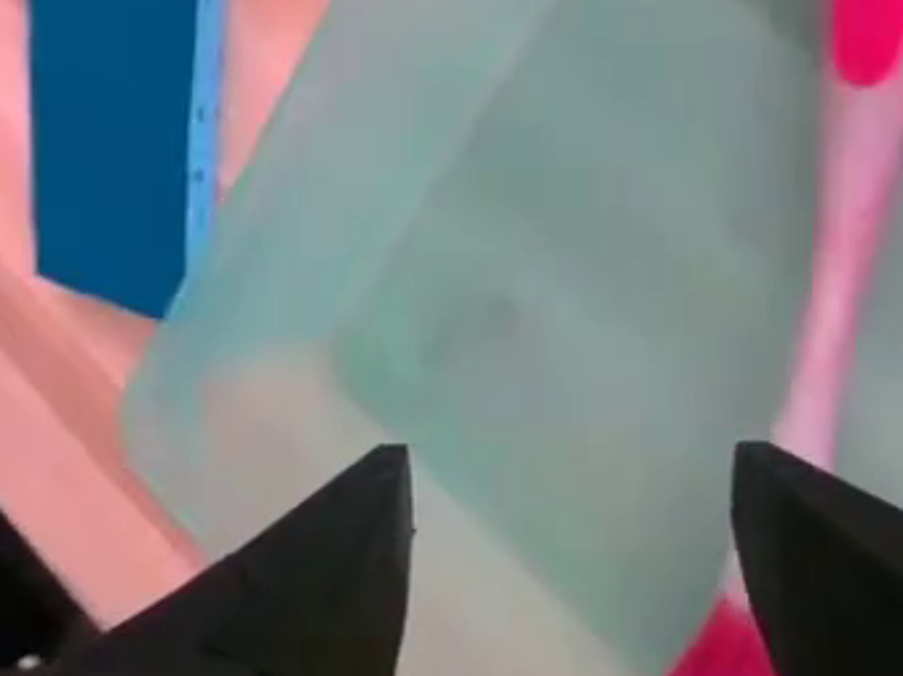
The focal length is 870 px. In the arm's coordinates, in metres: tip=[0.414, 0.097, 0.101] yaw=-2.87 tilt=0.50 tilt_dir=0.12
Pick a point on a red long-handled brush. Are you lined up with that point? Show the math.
Red long-handled brush: at (832, 268)
Spot straight below the gripper: (770, 313)
Error right in the picture ≈ 0.012 m
Error up in the picture ≈ 0.012 m
Picture right, in the arm's axes = (cos(yaw), sin(yaw)) = (cos(-2.87), sin(-2.87)) = (-0.963, -0.268)
Picture up, in the arm's axes = (-sin(yaw), cos(yaw)) = (0.268, -0.963)
Move = error right × picture right + error up × picture up = 0.012 × (-0.963, -0.268) + 0.012 × (0.268, -0.963) = (-0.008, -0.015) m
New position = tip + move = (0.414, 0.097) + (-0.008, -0.015) = (0.406, 0.082) m
Distance to move = √((-0.008)² + (-0.015)²) = 0.017 m
Lined up (within 0.02 m)? 0.017 < 0.02, so yes
